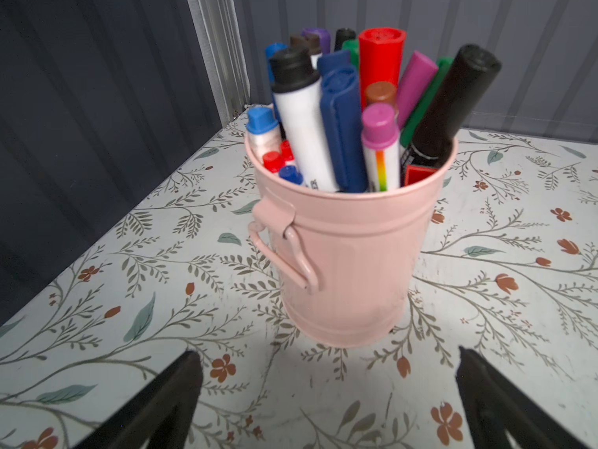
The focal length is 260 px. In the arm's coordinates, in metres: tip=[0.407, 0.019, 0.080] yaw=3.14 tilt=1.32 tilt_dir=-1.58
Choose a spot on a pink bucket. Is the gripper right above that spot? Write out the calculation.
Pink bucket: pixel (349, 264)
Going straight down, the gripper lands at: (325, 416)
Gap right in the picture ≈ 0.009 m
Gap up in the picture ≈ 0.030 m
Picture right, in the arm's axes = (cos(yaw), sin(yaw)) = (cos(3.14), sin(3.14)) = (-1.000, 0.002)
Picture up, in the arm's axes = (-sin(yaw), cos(yaw)) = (-0.002, -1.000)
Move = gap right × picture right + gap up × picture up = 0.009 × (-1.000, 0.002) + 0.030 × (-0.002, -1.000) = (-0.009, -0.030) m
Target = tip + move = (0.407, 0.019) + (-0.009, -0.030) = (0.398, -0.011) m
Length of the move = √((-0.009)² + (-0.030)²) = 0.031 m
Lined up (within 0.02 m)? 0.031 ≥ 0.02, so no
